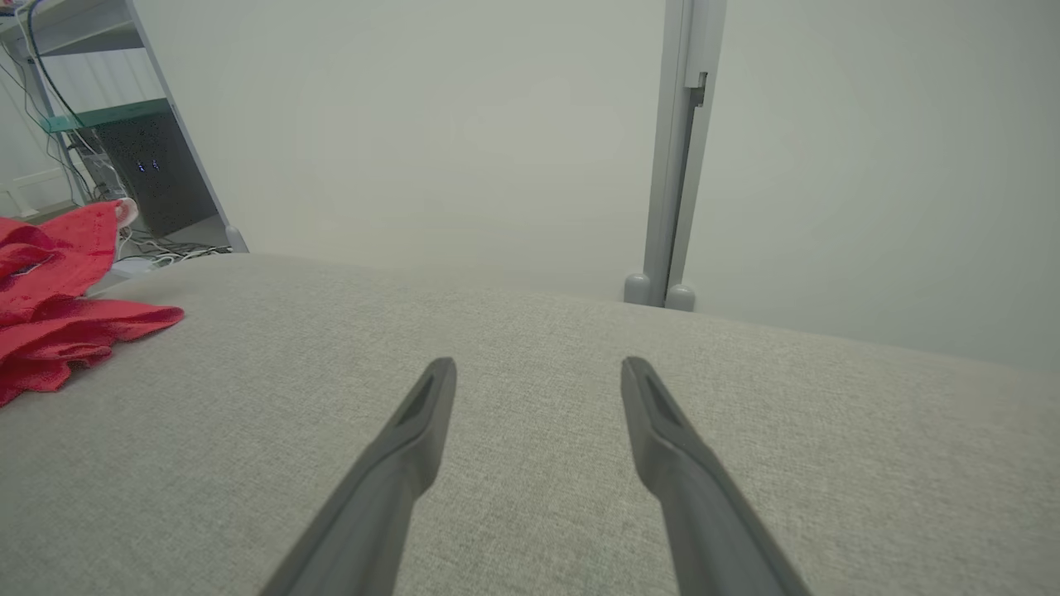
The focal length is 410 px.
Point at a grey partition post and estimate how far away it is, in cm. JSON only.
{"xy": [693, 23], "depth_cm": 43.4}
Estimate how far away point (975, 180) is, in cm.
39.0
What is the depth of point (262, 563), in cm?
15.2
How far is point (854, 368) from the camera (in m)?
0.238
